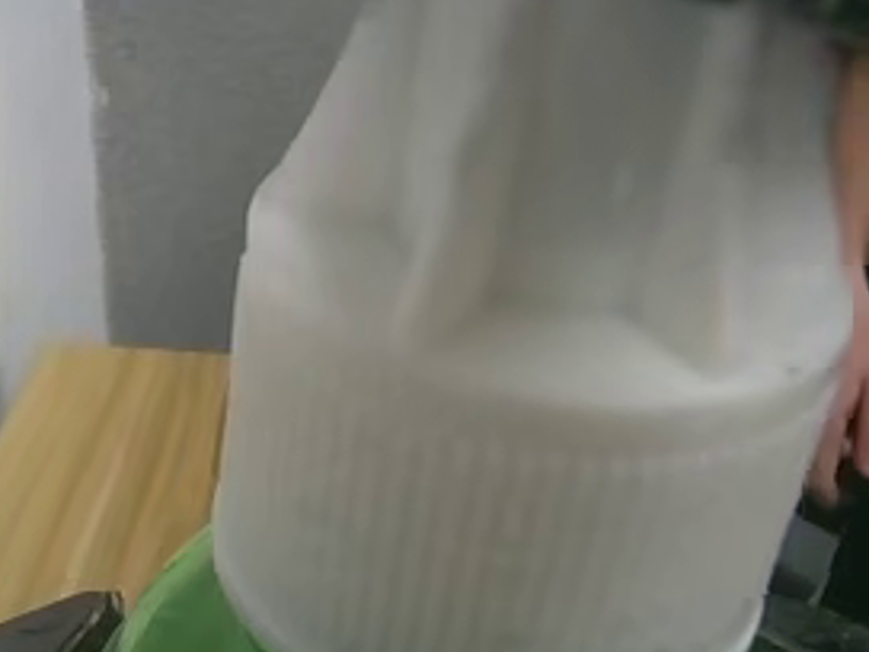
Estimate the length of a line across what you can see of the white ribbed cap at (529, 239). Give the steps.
Actual size: about 2.6 cm
Endpoints: (285, 160), (841, 341)
Size in the image = sqrt((841 - 285)^2 + (341 - 160)^2) = 585 px
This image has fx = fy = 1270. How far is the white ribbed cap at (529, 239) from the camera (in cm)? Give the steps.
Depth = focal length * actual size / size in the image = 1270 * 2.6 / 585 = 5.6 cm
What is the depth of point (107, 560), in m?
0.445
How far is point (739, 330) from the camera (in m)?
0.053
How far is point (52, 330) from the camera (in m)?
0.589
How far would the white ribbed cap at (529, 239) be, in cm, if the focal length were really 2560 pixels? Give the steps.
Depth = focal length * actual size / size in the image = 2560 * 2.6 / 585 = 11.4 cm
